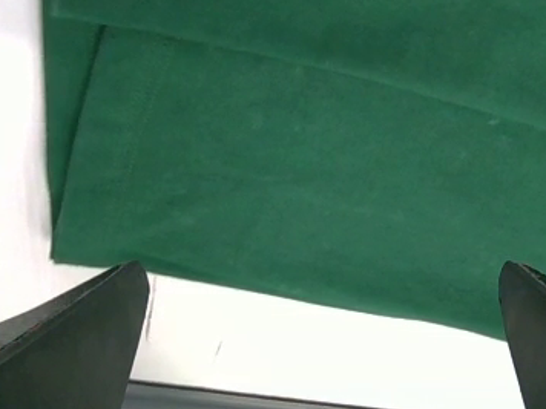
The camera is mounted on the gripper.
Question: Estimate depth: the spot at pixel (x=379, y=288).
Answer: Estimated at 29.6 centimeters.

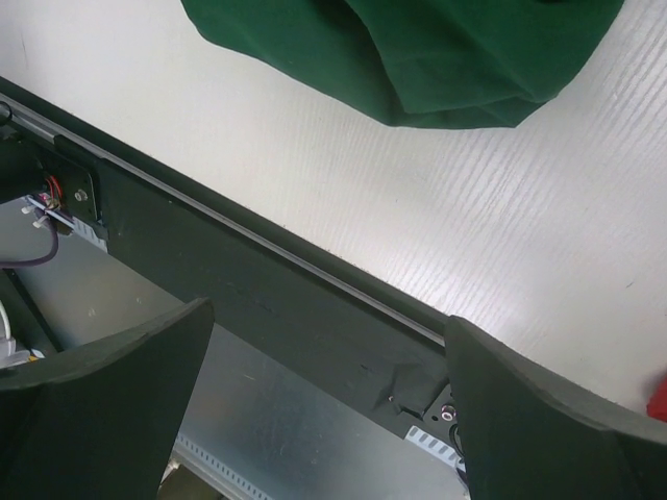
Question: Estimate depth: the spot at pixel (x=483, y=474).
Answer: Estimated at 10.7 centimeters.

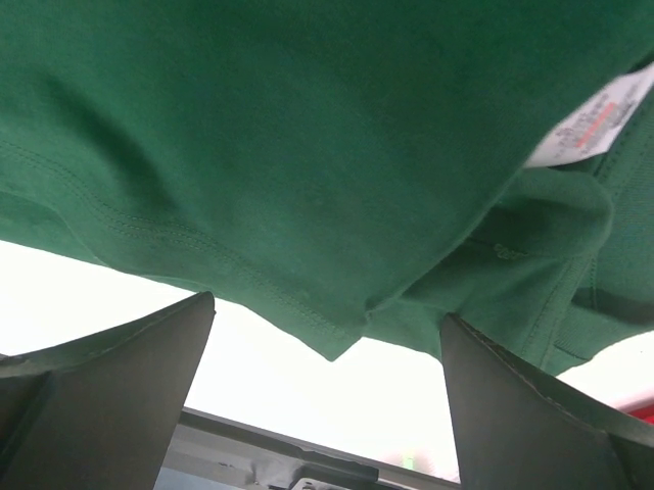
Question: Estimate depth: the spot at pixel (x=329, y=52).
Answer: Estimated at 8.3 centimeters.

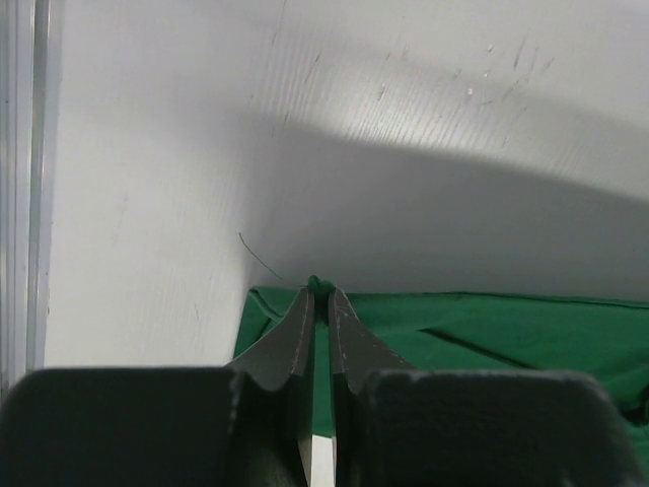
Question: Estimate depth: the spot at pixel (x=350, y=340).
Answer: Estimated at 9.3 centimeters.

